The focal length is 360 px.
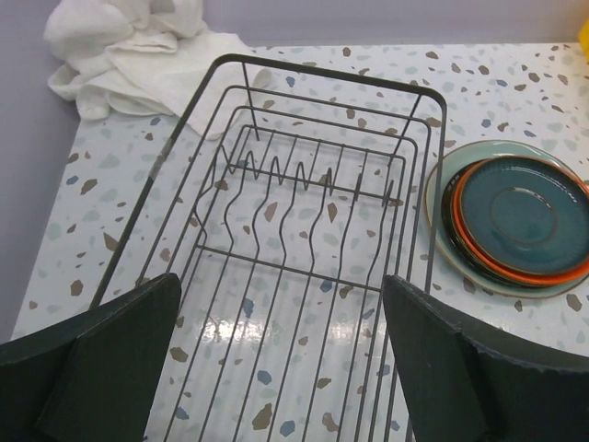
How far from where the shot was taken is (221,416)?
346 millimetres

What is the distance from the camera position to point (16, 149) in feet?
1.423

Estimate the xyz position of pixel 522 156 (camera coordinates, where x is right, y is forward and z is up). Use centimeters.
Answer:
(25.0, 40.0, 7.6)

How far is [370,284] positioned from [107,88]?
0.412 metres

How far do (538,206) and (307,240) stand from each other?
0.254 meters

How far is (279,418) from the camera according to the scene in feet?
1.131

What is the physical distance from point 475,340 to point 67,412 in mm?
90

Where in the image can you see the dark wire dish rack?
[304, 212]

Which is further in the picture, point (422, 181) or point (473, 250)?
point (422, 181)

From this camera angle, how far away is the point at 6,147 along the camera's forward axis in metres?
0.422

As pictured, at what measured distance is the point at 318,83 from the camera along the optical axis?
0.519m

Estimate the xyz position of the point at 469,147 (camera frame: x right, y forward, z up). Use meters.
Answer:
(0.209, 0.440, 0.094)

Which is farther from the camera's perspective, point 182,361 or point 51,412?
point 182,361

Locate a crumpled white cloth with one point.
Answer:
(129, 41)

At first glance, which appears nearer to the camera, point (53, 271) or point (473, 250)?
point (473, 250)

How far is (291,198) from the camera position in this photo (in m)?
0.443

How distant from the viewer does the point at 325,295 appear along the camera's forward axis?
39.3 cm

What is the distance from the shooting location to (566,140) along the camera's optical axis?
468 millimetres

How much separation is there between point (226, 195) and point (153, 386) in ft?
1.117
